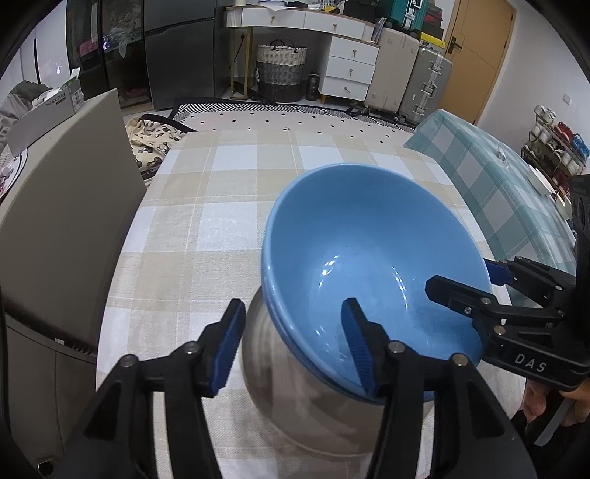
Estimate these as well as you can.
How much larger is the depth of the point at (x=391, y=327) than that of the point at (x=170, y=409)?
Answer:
Along the optical axis, the point at (x=391, y=327) is offset behind the point at (x=170, y=409) by 0.112 metres.
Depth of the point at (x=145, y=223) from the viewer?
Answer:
In this image, the depth of the point at (x=145, y=223) is roughly 0.251 metres.
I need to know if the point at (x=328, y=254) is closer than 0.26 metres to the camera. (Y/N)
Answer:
Y
